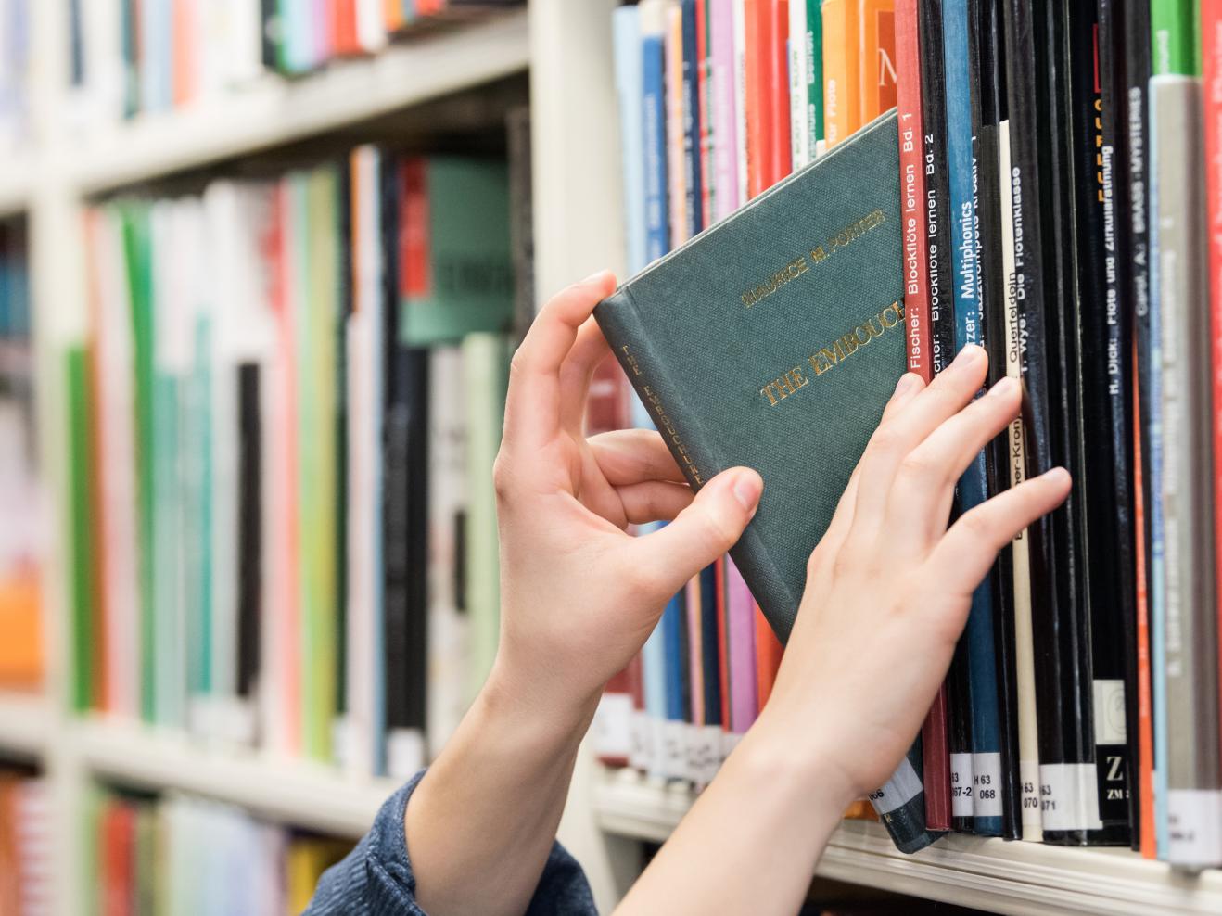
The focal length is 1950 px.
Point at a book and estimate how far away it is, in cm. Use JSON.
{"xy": [767, 396], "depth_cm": 72.5}
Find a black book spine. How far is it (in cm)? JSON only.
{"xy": [340, 434], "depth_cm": 103.4}
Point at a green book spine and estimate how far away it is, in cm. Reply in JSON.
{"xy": [145, 434], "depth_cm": 116.1}
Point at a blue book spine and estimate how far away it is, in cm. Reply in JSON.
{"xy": [1159, 513], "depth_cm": 68.0}
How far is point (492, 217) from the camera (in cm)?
104.3
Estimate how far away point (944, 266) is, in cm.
72.4
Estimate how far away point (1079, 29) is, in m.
0.71
